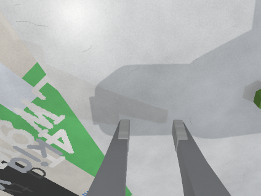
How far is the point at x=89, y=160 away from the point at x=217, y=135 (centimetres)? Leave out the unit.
11.4
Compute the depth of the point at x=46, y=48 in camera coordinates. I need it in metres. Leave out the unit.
0.133
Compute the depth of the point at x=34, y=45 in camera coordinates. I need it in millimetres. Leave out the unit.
132
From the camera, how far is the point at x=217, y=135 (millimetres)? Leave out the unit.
176
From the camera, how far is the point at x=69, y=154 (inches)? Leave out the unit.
7.3
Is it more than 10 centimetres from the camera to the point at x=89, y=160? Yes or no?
Yes.
